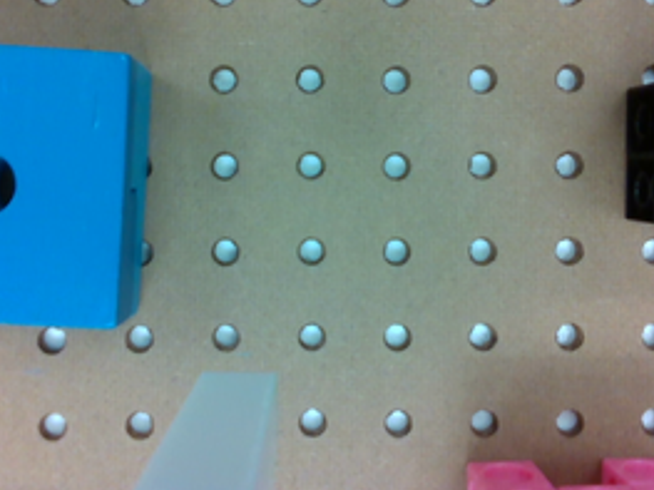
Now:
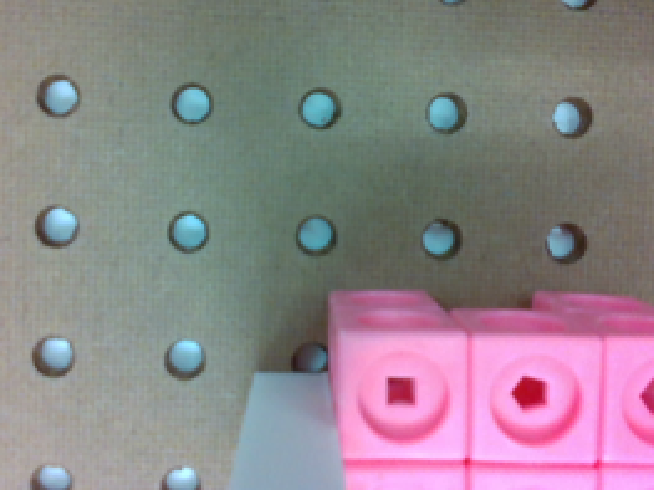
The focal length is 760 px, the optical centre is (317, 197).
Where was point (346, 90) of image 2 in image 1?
[500, 324]
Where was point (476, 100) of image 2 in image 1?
[589, 327]
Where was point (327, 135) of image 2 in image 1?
[488, 355]
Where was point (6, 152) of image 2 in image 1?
[279, 375]
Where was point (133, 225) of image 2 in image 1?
[361, 420]
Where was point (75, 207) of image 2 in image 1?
[324, 409]
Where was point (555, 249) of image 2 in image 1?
[647, 426]
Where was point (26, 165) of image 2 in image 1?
[292, 383]
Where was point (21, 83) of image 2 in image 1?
[288, 329]
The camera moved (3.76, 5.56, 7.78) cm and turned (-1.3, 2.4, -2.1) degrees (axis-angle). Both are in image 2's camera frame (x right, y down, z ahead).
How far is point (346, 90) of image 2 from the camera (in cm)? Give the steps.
Same point in image 1: (500, 324)
Lens distortion: small
Corrected for the turn = (500, 324) rotated by (1.3, -2.4, 2.1) degrees = (462, 311)
Shift in y = 311 − 90 = 221 px
Pixels from centre = 311 − 197 = 114 px
Depth = (focal length × move down − pixels from centre × move ahead) / shift = (760 × 5.56 − 114 × 7.78) / 221 = (4225.6 − 886.92) / 221 = 3338.68 / 221 = 15.1 cm
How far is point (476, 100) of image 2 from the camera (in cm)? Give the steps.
Same point in image 1: (589, 327)
Lens distortion: small
Corrected for the turn = (589, 327) rotated by (1.3, -2.4, 2.1) degrees = (548, 317)
Shift in y = 317 − 100 = 217 px
Pixels from centre = 317 − 197 = 120 px
Depth = (focal length × move down − pixels from centre × move ahead) / shift = (760 × 5.56 − 120 × 7.78) / 217 = (4225.6 − 933.6) / 217 = 3292 / 217 = 15.2 cm
